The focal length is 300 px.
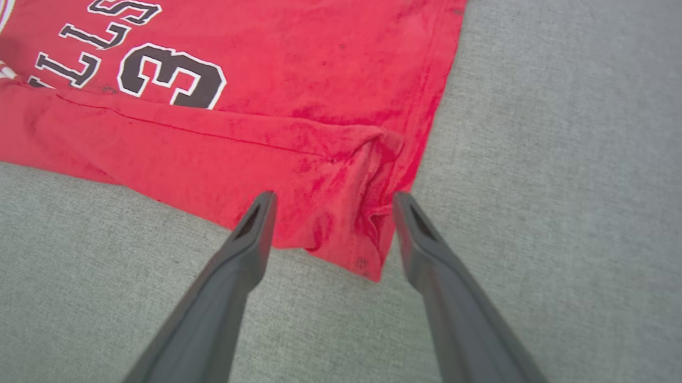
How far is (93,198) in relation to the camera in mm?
185

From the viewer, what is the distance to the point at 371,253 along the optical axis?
0.159 m

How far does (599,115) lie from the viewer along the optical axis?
19.0 cm

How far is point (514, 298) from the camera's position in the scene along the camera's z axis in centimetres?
16.4

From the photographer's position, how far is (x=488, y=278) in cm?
16.6

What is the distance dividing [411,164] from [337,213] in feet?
0.183

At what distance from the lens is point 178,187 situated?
177 mm

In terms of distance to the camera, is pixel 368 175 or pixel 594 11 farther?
pixel 594 11

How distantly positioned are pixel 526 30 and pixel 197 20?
245 millimetres

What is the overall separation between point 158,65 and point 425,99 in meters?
0.189

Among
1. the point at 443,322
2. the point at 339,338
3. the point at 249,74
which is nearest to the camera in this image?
the point at 443,322

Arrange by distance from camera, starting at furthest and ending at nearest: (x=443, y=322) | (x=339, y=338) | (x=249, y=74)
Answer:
(x=249, y=74) > (x=339, y=338) > (x=443, y=322)

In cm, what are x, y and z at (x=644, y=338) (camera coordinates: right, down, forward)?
(16.6, 8.0, 15.9)

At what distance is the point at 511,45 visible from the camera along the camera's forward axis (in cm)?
20.6

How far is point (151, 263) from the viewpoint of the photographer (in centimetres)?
17.5

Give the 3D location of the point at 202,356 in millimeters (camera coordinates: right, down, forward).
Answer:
(-28, 34, 59)

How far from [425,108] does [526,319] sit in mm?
133

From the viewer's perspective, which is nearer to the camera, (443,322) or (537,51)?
(443,322)

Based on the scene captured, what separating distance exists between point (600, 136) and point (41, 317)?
0.377 m

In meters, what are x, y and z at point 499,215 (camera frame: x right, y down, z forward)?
(0.091, 0.014, 0.174)

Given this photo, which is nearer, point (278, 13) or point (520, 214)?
point (520, 214)

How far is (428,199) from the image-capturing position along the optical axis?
0.176 m

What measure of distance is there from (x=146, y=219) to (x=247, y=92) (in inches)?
4.12
